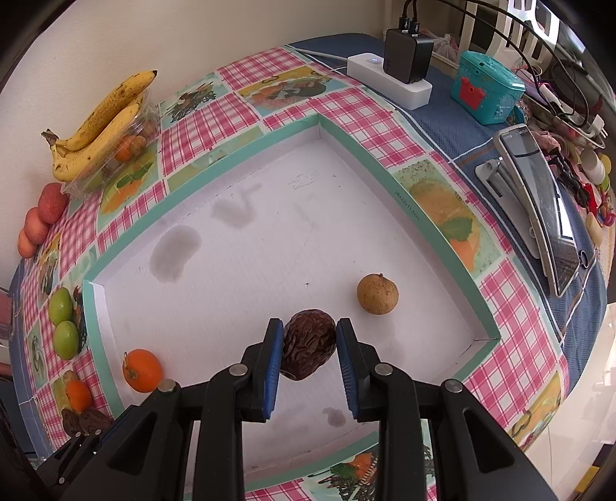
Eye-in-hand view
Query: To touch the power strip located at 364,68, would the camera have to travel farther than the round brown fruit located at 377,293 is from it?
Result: yes
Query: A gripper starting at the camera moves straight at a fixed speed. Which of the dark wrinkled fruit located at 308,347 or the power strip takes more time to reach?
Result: the power strip
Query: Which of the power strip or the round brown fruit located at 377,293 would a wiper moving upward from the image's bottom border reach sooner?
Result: the round brown fruit
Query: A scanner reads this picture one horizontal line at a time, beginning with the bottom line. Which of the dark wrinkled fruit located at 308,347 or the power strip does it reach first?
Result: the dark wrinkled fruit
